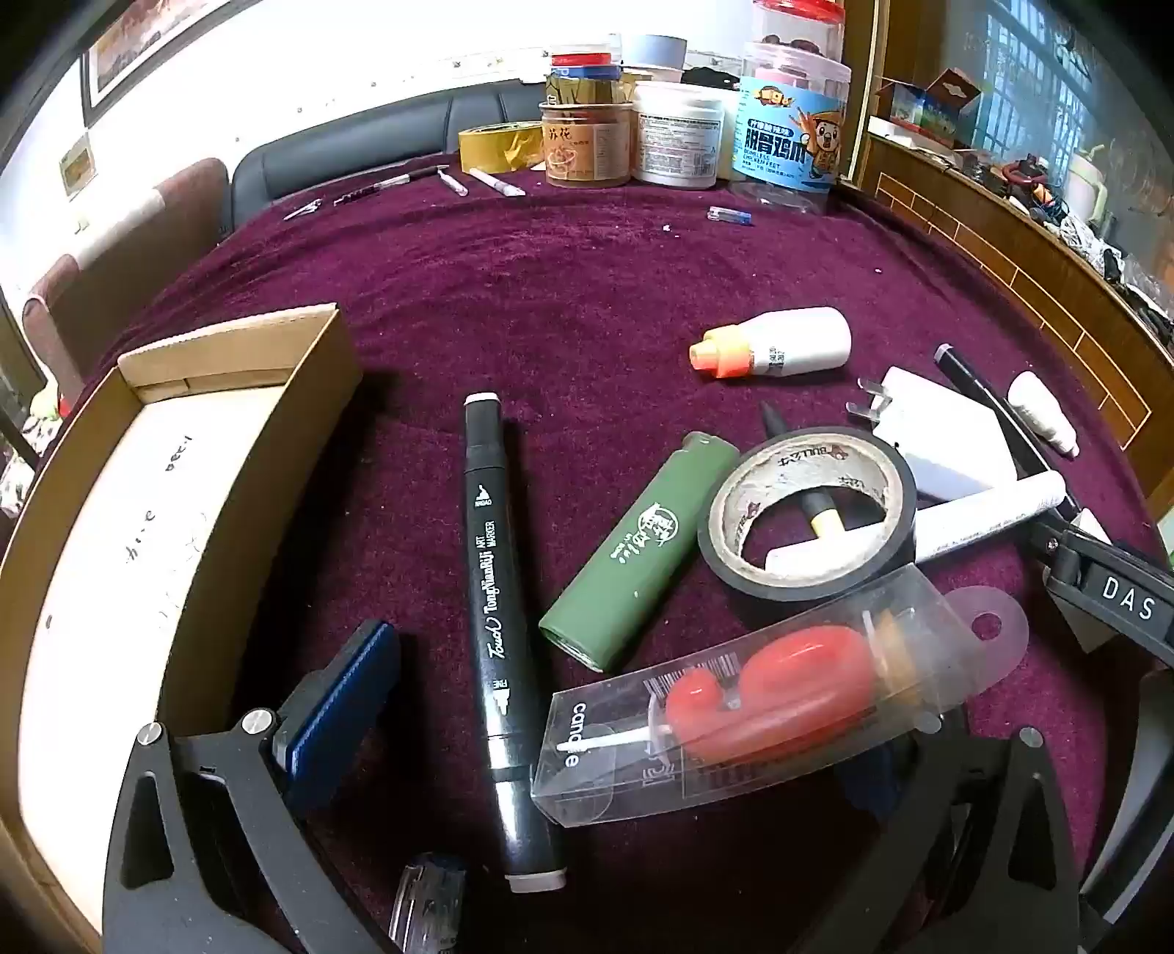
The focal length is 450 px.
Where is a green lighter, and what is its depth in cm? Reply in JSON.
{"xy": [638, 557], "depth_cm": 11.4}
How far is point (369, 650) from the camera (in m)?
0.090
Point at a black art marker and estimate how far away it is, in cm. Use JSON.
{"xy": [495, 624], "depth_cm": 10.1}
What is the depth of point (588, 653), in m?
0.102
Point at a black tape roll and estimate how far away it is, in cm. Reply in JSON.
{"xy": [811, 514], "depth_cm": 12.7}
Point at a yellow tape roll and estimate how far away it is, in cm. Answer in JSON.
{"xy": [499, 147], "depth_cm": 36.3}
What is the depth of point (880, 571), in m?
0.086
